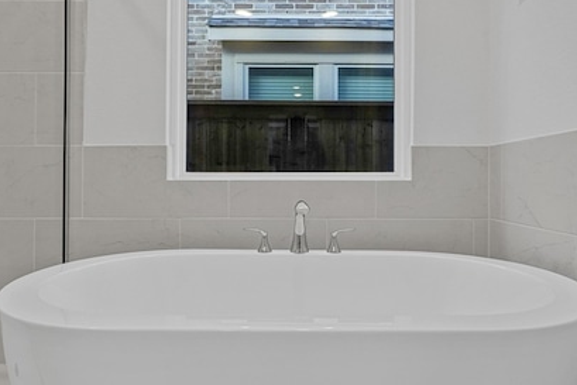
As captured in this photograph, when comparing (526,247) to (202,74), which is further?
(202,74)

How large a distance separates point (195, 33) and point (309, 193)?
0.82m

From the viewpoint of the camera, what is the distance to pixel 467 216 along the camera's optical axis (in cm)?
201

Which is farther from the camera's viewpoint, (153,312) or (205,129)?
(205,129)

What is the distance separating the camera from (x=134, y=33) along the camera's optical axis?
1.99 meters

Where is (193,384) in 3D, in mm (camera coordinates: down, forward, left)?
(329, 942, 162)

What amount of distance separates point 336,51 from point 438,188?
0.69 metres

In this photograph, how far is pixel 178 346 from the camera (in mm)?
934

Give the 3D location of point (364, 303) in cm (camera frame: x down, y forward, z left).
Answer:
(37, 180, -25)

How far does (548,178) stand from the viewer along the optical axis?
1.56 meters

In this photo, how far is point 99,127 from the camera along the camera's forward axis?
2004mm

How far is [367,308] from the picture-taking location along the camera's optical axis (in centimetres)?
181

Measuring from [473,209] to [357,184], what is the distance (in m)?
0.44

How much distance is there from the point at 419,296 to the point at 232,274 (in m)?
0.62

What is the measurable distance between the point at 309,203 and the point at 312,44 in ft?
2.21

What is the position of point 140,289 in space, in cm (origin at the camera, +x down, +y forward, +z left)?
(31, 173, 47)

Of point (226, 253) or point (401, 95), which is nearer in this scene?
point (226, 253)

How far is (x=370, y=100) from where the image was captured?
2177 millimetres

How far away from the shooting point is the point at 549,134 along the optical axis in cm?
155

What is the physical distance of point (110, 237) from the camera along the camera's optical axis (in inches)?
79.4

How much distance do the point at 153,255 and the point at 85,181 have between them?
18.4 inches
